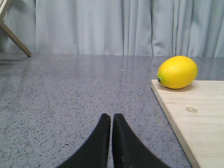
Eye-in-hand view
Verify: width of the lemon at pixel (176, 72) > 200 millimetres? No.
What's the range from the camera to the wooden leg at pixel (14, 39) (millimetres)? 571 millimetres.
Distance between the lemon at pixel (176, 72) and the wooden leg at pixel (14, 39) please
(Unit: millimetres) 518 millimetres.
